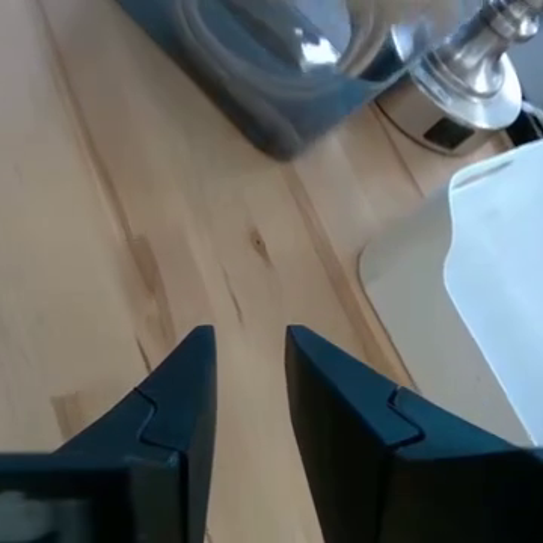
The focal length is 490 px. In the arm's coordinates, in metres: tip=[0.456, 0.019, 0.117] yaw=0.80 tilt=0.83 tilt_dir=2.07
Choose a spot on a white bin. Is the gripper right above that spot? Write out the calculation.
White bin: pixel (540, 319)
Going straight down, the gripper lands at: (150, 421)
Gap right in the picture ≈ 0.263 m
Gap up in the picture ≈ 0.076 m
Picture right, in the arm's axes = (cos(yaw), sin(yaw)) = (cos(0.80), sin(0.80)) = (0.697, 0.717)
Picture up, in the arm's axes = (-sin(yaw), cos(yaw)) = (-0.717, 0.697)
Move = gap right × picture right + gap up × picture up = 0.263 × (0.697, 0.717) + 0.076 × (-0.717, 0.697) = (0.129, 0.242) m
New position = tip + move = (0.456, 0.019) + (0.129, 0.242) = (0.585, 0.261) m
Distance to move = √(0.129² + 0.242²) = 0.274 m
Lined up (within 0.02 m)? 0.274 ≥ 0.02, so no
